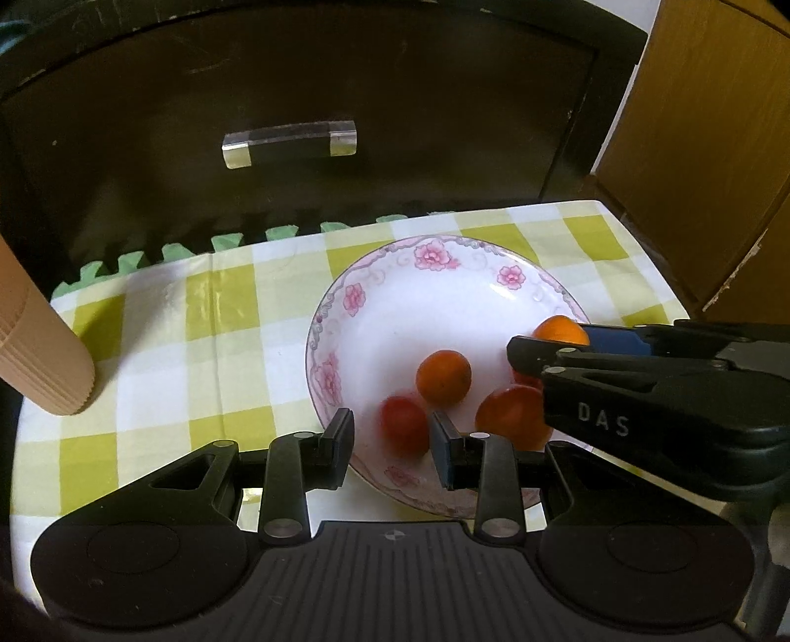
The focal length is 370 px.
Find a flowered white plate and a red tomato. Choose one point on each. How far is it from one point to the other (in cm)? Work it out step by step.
Flowered white plate: pixel (420, 295), depth ≈ 24.6 cm
Red tomato: pixel (404, 422), depth ≈ 18.3 cm
Offset across the image ≈ 7.2 cm
Depth offset = 24.6 - 18.3 = 6.3 cm
Straight-line distance = √(offset across the image² + depth offset²) = √(7.2² + 6.3²) = 9.6 cm
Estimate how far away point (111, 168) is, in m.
0.186
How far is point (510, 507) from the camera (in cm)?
6.6
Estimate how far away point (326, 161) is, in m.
0.242
